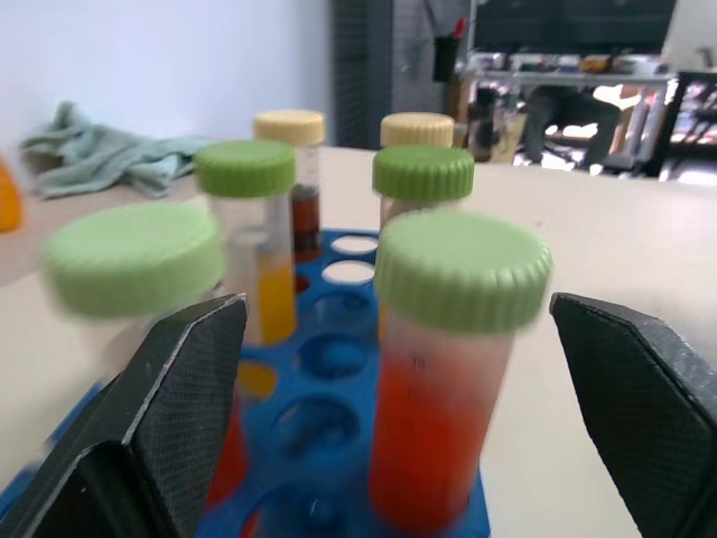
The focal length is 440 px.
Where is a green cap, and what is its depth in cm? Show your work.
Position in the image: (454, 271)
Edges: (378, 258), (546, 287)
Span in pixels = sqrt((546 - 378)**2 + (287 - 258)**2) = 170 px
Actual span ~ 3.4 cm
Distance = focal length * actual span / span in pixels = 440 * 3.4 / 170 = 8.8 cm
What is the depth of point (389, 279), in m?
0.090
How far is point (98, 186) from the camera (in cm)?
49.9
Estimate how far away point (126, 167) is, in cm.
51.4
